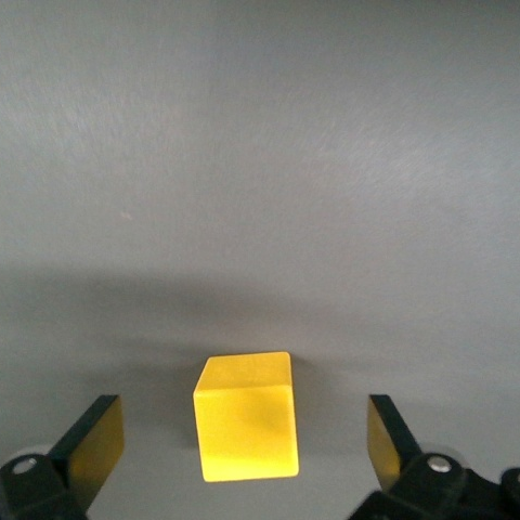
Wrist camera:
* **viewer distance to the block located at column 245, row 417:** 206 mm
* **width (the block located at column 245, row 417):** 49 mm
